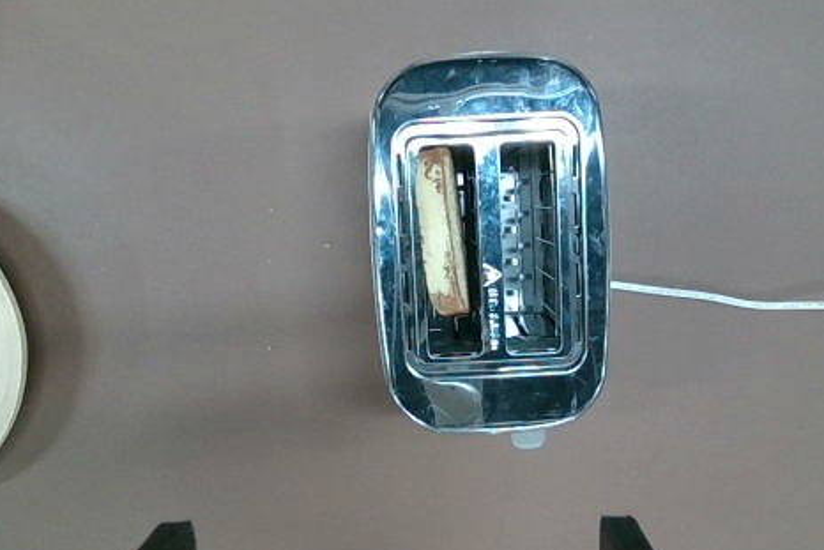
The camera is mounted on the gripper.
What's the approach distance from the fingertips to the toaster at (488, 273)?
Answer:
Approx. 29 cm.
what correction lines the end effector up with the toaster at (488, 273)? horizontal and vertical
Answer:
Approximately 4 cm to the right and 3 cm up.
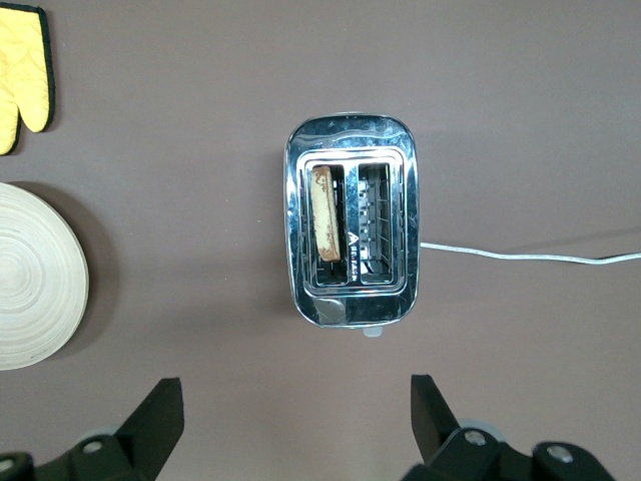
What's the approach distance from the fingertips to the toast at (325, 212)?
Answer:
Approx. 24 cm.
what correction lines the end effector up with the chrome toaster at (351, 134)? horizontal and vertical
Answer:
Approximately 4 cm to the right and 15 cm up.
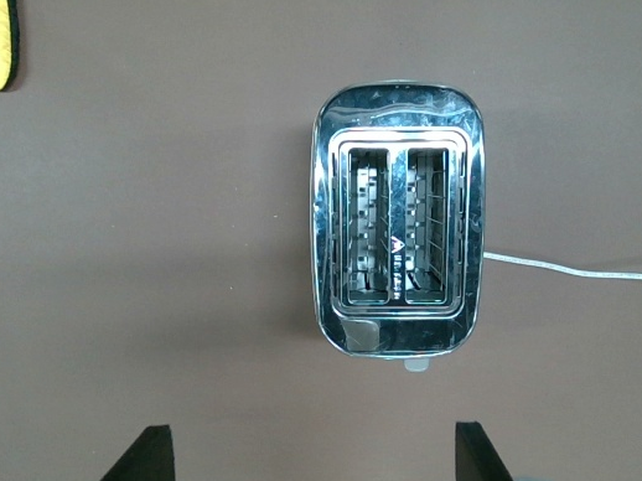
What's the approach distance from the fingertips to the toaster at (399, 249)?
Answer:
Approx. 27 cm.
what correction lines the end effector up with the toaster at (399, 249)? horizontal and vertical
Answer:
Approximately 6 cm to the right and 4 cm up.
